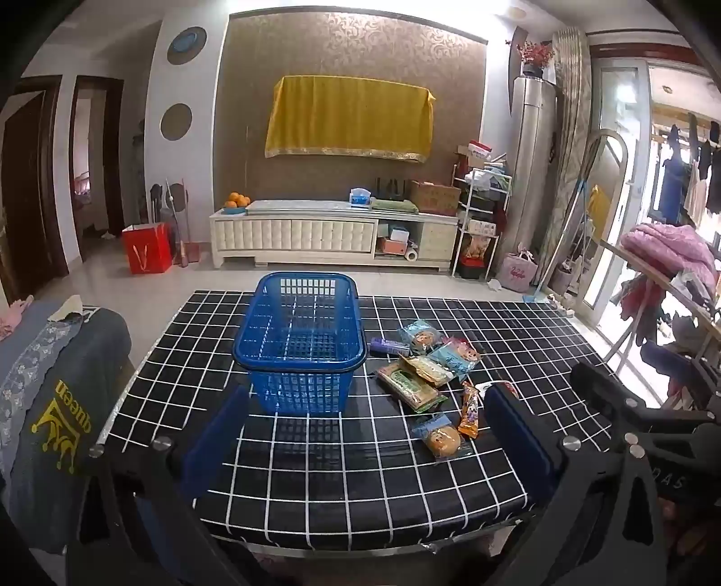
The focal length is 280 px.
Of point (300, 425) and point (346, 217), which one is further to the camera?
point (346, 217)

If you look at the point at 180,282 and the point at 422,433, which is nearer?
the point at 422,433

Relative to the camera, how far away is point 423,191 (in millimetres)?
1750

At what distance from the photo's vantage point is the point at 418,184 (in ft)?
5.721

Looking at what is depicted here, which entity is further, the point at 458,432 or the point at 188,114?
the point at 188,114

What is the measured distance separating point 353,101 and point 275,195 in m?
0.904

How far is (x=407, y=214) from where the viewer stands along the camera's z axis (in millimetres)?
1740

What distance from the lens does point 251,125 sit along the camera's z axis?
1585mm

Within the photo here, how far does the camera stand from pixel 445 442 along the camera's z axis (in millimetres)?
344

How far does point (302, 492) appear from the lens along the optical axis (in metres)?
0.284

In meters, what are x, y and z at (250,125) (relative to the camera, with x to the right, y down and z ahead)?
(-0.834, -1.288, 1.587)

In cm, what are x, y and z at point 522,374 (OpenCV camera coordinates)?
(33.6, 15.4, 50.8)

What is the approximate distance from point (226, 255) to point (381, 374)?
1.659 m

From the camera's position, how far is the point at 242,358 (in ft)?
1.027

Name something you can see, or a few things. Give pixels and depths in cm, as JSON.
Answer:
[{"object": "empty blue plastic basket", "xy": [300, 343], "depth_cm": 54.7}, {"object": "white TV cabinet", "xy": [334, 235], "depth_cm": 176.2}, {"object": "red bag", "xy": [147, 248], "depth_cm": 149.5}, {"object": "purple bar", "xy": [389, 346], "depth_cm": 53.5}, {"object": "green flat pack", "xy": [408, 386], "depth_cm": 44.0}, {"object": "orange stick pack", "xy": [469, 413], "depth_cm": 39.6}]

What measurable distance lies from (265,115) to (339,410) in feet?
6.639

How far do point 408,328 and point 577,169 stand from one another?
6.701ft

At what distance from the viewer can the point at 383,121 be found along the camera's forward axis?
1636 millimetres
